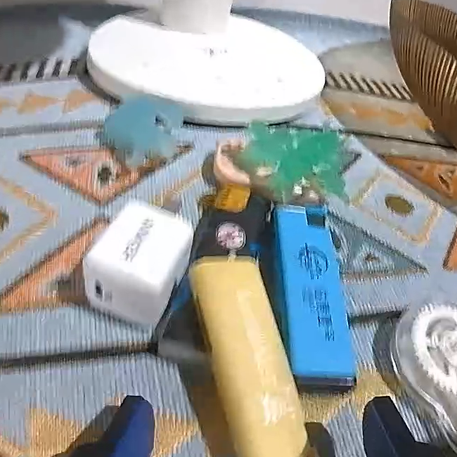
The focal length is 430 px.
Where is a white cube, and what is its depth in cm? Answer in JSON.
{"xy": [133, 266], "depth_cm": 12.3}
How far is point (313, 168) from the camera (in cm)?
18.7
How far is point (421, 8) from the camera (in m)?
0.306
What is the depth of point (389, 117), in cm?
28.4
